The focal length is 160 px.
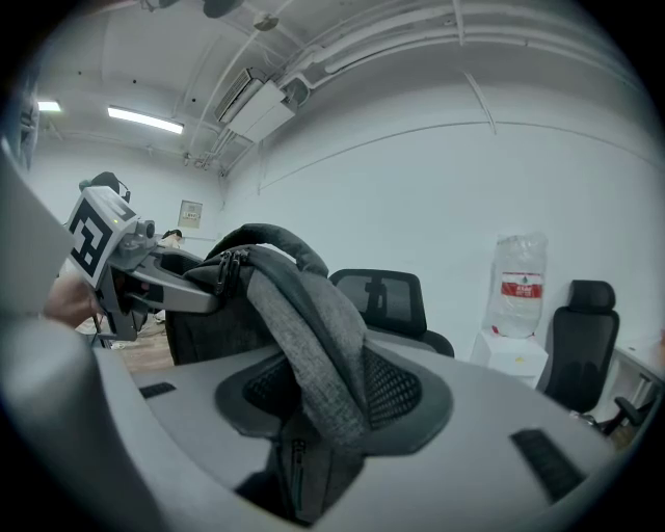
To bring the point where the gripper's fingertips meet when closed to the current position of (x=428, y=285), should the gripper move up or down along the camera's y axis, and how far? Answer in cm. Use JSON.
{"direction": "down", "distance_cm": 5.6}

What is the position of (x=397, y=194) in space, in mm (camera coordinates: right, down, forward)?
(416, -457, 912)

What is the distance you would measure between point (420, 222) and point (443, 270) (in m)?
0.30

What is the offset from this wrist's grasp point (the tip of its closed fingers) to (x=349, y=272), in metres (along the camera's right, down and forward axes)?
(0.067, -0.030, 0.437)

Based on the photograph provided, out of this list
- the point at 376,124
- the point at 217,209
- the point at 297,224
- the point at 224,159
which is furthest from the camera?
the point at 217,209

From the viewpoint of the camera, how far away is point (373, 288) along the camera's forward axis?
1.605 ft

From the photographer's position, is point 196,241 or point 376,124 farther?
point 196,241

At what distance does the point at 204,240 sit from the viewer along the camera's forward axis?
9.056ft

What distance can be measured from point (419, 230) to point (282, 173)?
1639mm

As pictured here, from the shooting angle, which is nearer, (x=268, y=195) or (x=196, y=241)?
(x=268, y=195)

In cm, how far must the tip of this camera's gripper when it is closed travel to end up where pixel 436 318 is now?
93.9

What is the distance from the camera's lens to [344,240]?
1.15 metres

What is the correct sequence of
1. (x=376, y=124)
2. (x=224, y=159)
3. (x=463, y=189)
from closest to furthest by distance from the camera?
(x=463, y=189) → (x=376, y=124) → (x=224, y=159)

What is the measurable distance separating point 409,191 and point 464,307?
0.75 meters

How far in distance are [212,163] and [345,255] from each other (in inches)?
137.29

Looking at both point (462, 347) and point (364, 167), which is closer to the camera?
point (462, 347)

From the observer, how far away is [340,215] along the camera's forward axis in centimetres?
116.8

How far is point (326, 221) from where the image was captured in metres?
1.24

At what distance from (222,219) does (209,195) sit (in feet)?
2.10

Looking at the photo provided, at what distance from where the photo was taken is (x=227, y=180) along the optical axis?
286.0 centimetres

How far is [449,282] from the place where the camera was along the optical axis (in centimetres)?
74.6

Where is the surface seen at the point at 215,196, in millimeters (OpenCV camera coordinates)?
(-2553, -1517, 2808)

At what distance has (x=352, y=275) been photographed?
0.54m

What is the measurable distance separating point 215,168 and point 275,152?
202.4cm

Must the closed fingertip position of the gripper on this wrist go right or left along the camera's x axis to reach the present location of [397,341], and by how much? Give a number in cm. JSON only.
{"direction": "right", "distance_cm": 19.9}

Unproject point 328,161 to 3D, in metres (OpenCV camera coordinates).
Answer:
(-0.031, -0.930, 1.244)

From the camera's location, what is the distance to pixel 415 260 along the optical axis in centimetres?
86.0
